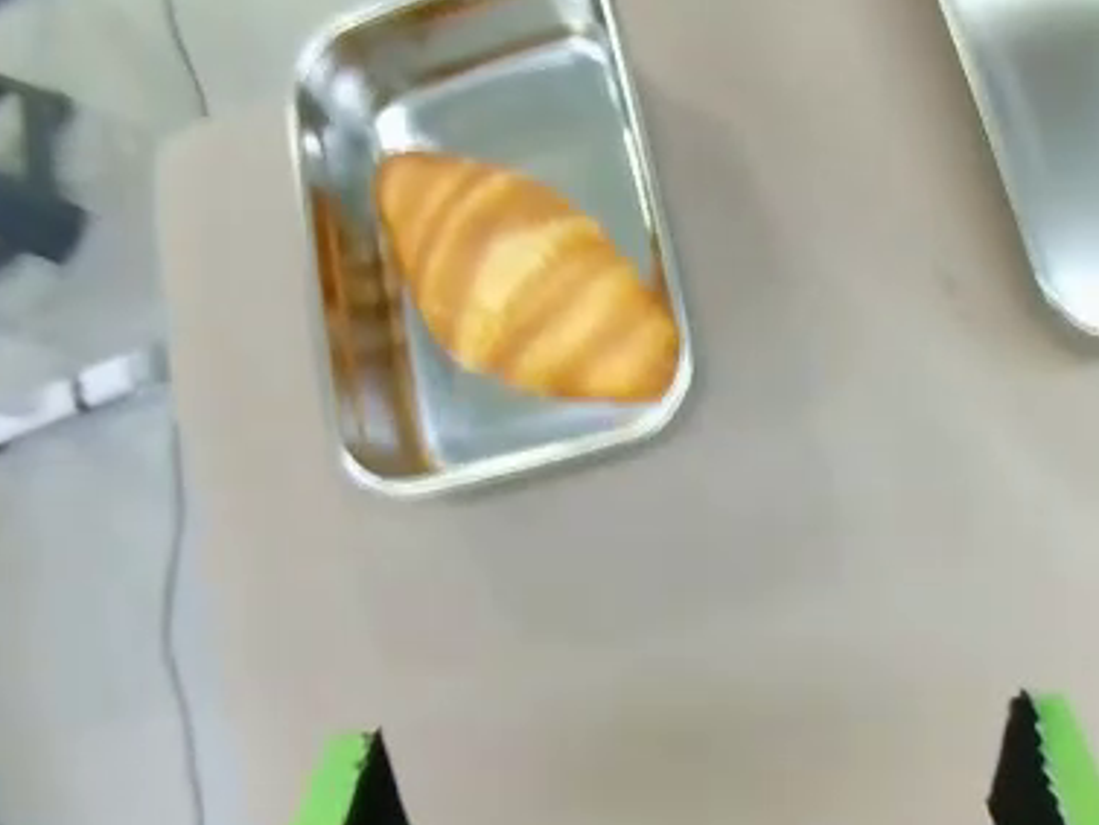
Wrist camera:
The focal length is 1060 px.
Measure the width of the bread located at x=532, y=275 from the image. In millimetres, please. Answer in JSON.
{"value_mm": 67}
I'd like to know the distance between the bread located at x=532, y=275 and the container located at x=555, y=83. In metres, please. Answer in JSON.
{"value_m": 0.099}
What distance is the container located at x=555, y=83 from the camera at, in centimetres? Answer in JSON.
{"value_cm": 39.7}
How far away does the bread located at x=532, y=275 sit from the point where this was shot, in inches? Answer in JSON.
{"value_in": 13.7}
